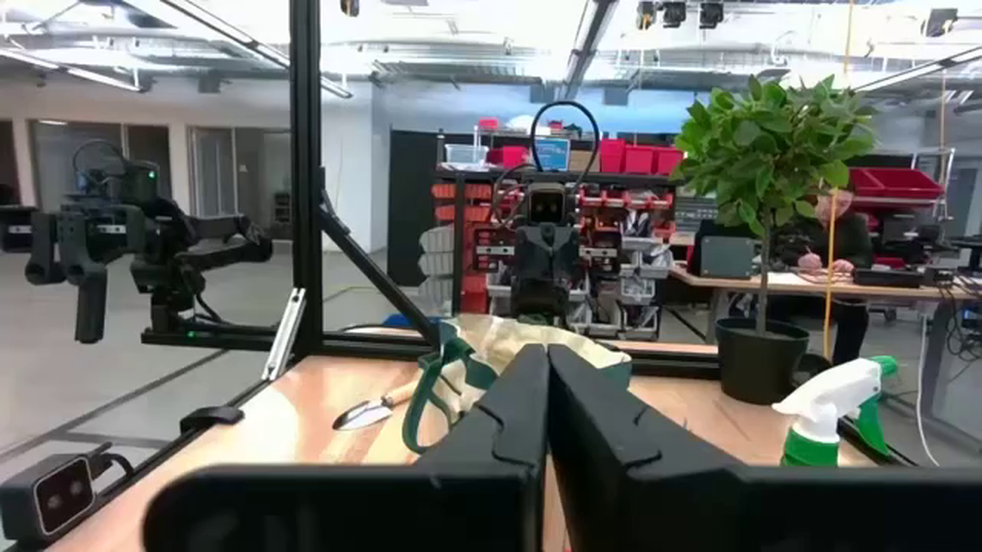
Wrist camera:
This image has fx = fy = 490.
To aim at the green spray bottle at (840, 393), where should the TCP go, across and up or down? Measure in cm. 21.8 cm to the right / 12.9 cm down
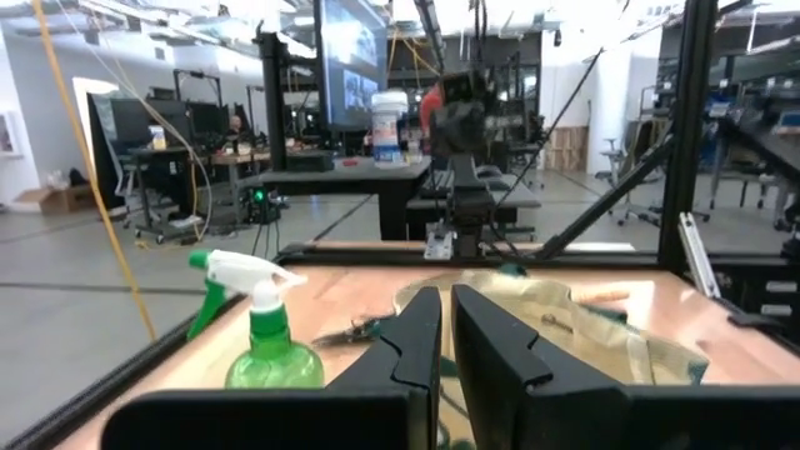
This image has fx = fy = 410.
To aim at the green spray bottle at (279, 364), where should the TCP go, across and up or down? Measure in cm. 10.6 cm to the left / 14.9 cm down
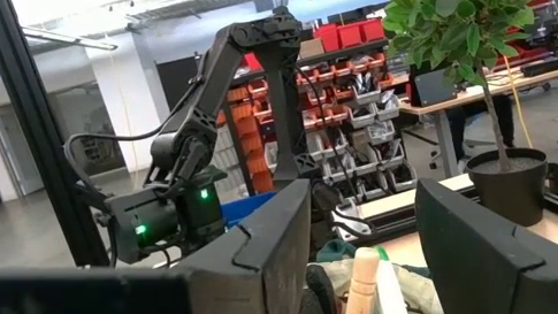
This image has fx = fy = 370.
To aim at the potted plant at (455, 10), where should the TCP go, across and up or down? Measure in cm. 15.0 cm to the right / 3.3 cm up
